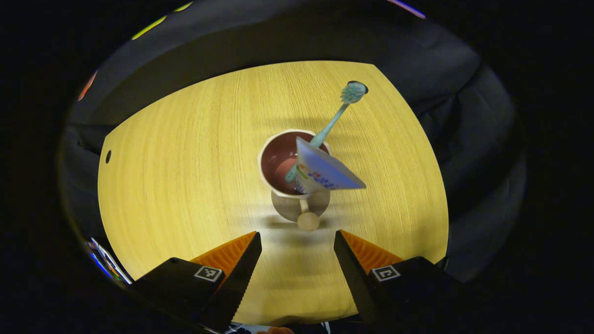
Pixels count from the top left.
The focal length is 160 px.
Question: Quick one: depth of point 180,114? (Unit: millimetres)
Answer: 299 millimetres.

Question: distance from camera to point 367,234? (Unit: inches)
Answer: 10 inches.

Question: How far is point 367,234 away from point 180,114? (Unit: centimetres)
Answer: 53 centimetres.

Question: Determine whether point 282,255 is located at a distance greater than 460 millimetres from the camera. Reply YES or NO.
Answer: NO.

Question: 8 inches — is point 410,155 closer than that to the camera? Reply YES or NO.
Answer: NO.

